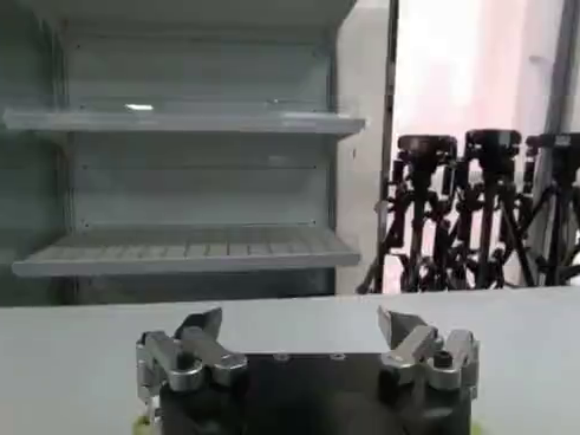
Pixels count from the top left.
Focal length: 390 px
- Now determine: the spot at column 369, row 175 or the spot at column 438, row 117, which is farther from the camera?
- Checking the spot at column 369, row 175 against the spot at column 438, row 117, the farther from the camera turns out to be the spot at column 438, row 117.
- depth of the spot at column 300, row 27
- The camera sees the spot at column 300, row 27 at a depth of 4.2 feet.
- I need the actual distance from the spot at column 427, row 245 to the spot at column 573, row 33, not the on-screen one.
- The direct distance between the spot at column 427, row 245 and the spot at column 573, row 33 works out to 4.1 feet.
